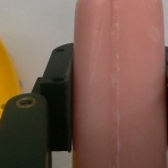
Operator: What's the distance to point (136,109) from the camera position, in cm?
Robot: 7.9 centimeters
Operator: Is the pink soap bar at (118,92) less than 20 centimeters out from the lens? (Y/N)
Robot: Y
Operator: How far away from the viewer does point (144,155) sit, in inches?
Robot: 3.1 inches
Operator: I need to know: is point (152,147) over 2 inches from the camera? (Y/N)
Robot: Y
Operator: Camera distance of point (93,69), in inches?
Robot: 3.2 inches
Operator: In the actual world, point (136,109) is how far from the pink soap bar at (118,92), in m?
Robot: 0.008 meters
